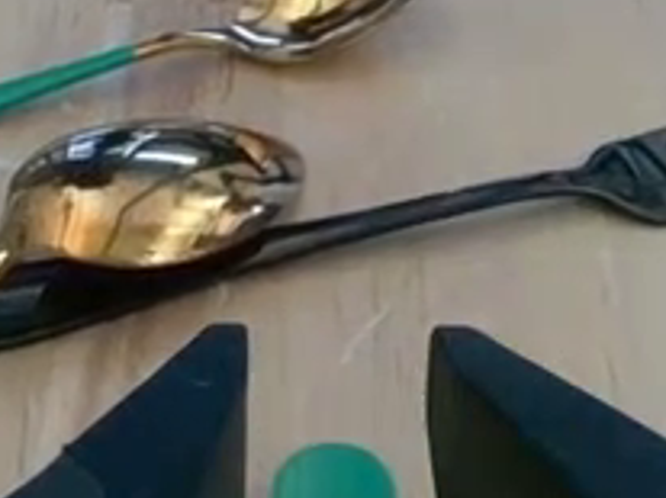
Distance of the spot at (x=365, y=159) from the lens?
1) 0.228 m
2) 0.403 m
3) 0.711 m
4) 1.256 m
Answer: 1
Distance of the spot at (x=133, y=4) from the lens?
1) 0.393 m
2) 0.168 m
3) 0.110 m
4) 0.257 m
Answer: 4
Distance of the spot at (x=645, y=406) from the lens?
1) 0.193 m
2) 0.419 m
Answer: 1
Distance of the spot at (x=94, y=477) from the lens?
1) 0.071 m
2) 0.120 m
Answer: 1
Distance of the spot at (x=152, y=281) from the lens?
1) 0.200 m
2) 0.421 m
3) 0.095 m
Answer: 1
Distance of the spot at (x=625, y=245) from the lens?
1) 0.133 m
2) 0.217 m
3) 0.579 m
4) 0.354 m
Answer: 2
